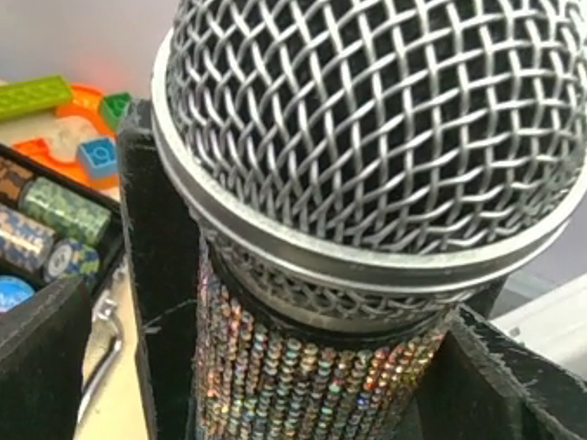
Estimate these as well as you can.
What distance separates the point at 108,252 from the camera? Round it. 0.61m
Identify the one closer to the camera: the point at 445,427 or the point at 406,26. the point at 406,26
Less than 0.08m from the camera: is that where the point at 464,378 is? nope
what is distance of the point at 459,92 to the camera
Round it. 0.07m
